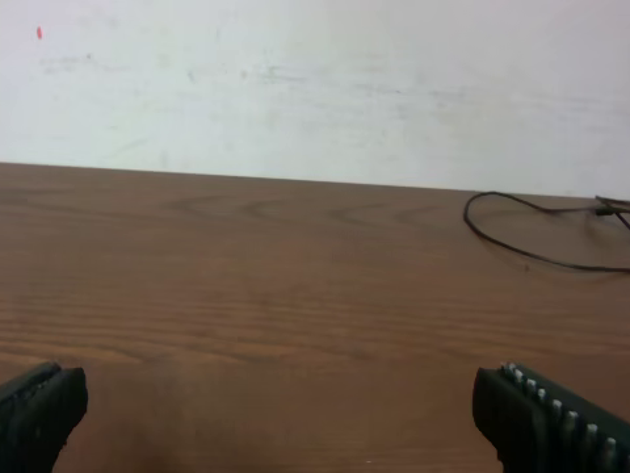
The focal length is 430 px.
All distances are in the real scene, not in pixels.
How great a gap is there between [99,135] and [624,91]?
2.473 ft

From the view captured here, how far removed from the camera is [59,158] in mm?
548

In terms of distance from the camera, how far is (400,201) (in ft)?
2.034

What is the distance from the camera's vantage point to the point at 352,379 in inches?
12.70

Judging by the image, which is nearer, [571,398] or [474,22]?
[571,398]

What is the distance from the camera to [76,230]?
1.407 ft

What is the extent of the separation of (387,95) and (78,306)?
1.526 feet

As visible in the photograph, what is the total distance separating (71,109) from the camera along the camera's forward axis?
522 millimetres

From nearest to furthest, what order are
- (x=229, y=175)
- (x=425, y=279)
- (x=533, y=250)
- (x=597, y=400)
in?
(x=597, y=400) < (x=425, y=279) < (x=533, y=250) < (x=229, y=175)

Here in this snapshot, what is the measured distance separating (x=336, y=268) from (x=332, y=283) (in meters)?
0.026

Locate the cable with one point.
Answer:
(568, 243)

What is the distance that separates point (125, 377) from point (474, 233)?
1.490 ft

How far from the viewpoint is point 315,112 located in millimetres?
585

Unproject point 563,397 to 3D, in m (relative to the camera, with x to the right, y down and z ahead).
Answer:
(0.044, 0.028, 0.078)

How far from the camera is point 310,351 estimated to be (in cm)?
33.9

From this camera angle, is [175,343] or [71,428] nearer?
[71,428]

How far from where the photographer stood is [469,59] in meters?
0.592

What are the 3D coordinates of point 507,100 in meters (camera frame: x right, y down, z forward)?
(0.274, -0.195, 0.631)
